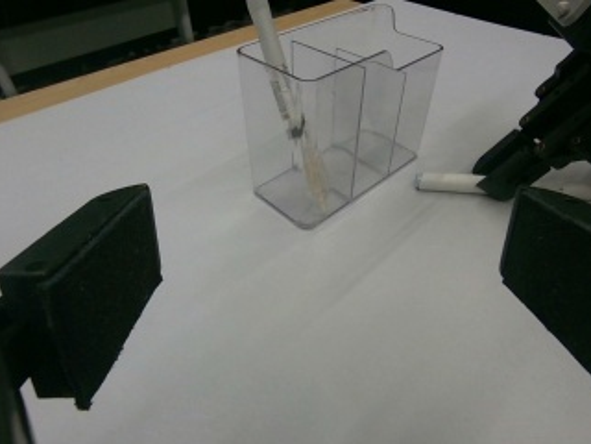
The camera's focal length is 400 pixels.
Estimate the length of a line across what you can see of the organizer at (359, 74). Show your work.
Real span ≈ 13.4 cm
Opposite edges: (247, 146), (433, 85)
Span in pixels = √((433 − 247)² + (146 − 85)²) = 196 px
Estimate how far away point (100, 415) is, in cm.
17.9
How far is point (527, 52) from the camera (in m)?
0.478
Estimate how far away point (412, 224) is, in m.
0.267
